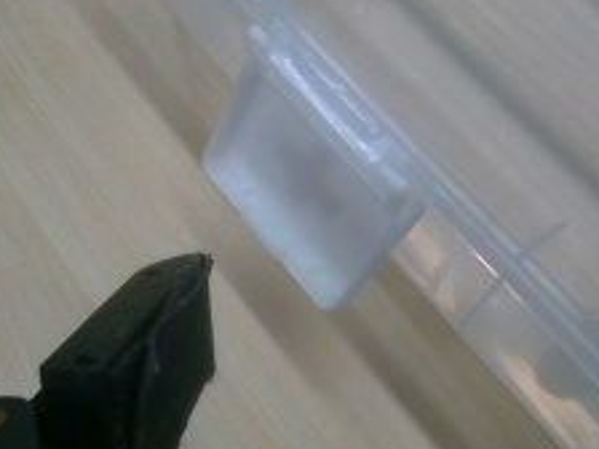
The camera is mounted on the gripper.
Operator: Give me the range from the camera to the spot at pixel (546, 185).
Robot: 9.5in
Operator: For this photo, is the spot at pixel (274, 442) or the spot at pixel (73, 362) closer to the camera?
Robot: the spot at pixel (73, 362)
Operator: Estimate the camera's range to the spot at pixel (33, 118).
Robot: 10.7in
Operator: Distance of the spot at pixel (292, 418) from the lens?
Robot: 8.5in
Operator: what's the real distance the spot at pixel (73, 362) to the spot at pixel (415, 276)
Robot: 7.0in
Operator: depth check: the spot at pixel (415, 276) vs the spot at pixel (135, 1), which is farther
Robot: the spot at pixel (135, 1)
